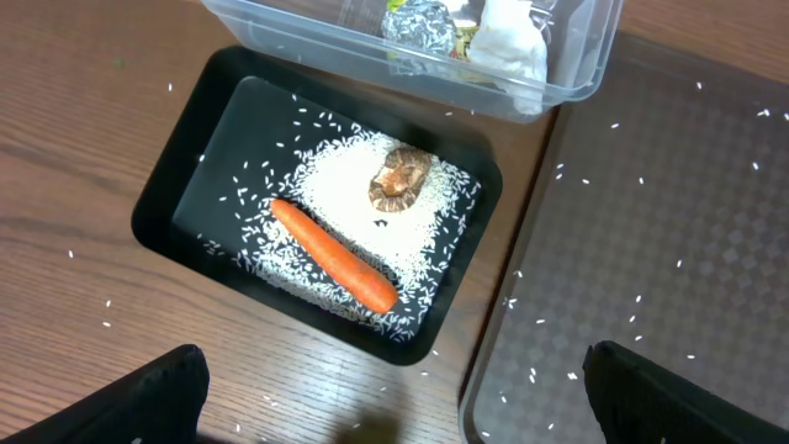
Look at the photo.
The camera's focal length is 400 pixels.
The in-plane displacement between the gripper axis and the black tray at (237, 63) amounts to 14.7 cm left and 4.3 cm up.
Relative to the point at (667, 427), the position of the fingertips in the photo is higher.
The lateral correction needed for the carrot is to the left.
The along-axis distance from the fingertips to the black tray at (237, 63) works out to 31.9 cm.
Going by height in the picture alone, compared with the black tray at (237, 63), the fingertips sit lower.
